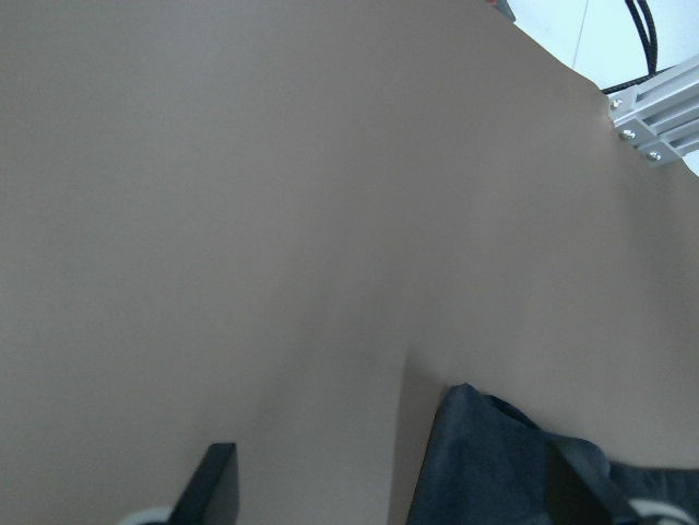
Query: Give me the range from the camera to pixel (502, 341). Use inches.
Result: Approx. 11.9 inches.
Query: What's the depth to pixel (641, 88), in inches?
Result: Approx. 14.2 inches.
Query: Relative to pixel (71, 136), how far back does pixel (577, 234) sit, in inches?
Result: Approx. 5.1 inches.
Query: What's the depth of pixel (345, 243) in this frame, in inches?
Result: Approx. 10.6 inches.
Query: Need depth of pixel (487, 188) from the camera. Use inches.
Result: Approx. 12.6 inches.
